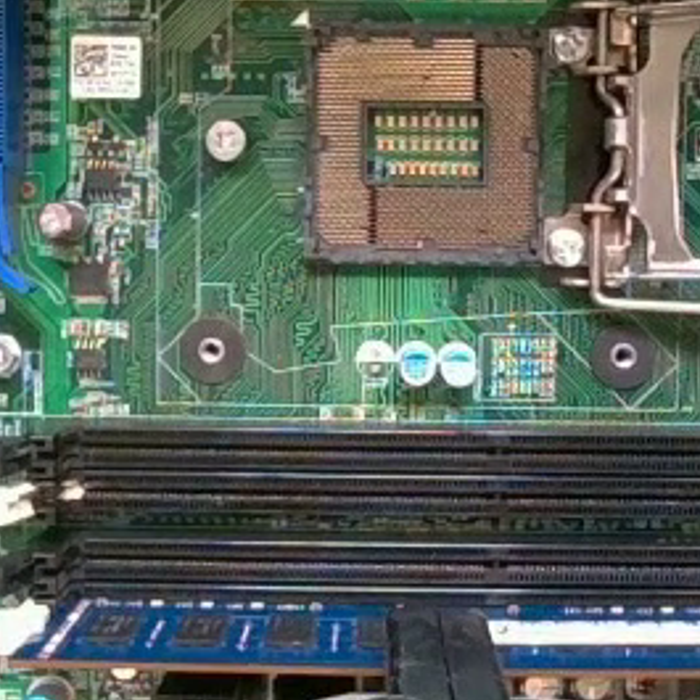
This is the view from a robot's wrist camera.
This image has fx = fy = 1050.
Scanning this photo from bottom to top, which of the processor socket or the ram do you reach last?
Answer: the processor socket
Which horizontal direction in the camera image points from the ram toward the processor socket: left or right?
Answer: right
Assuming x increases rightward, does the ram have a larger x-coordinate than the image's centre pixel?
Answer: no
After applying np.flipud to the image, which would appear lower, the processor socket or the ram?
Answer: the processor socket
